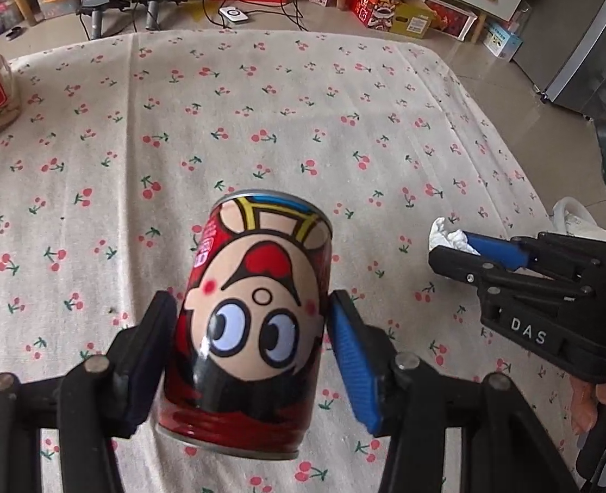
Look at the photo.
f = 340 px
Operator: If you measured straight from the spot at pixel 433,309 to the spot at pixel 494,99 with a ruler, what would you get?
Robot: ~120.3 cm
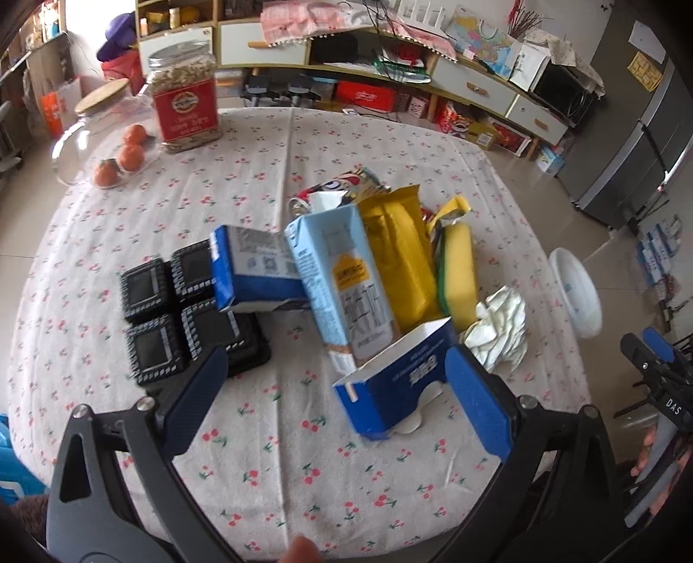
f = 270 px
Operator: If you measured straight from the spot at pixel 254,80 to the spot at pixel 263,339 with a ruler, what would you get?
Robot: ~114.0 cm
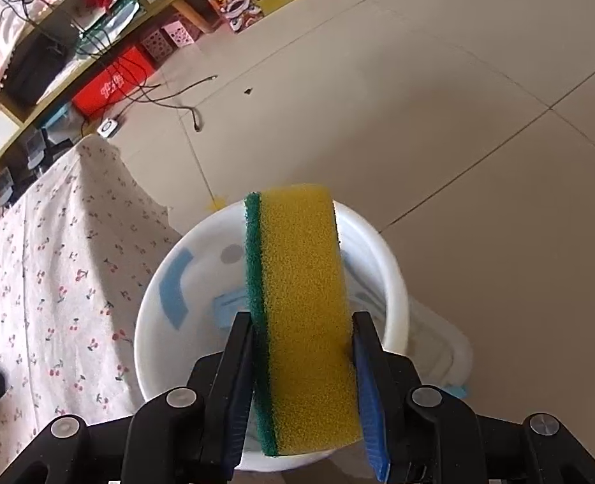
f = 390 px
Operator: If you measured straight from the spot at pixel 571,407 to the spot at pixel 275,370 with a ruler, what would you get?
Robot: ~47.0 cm
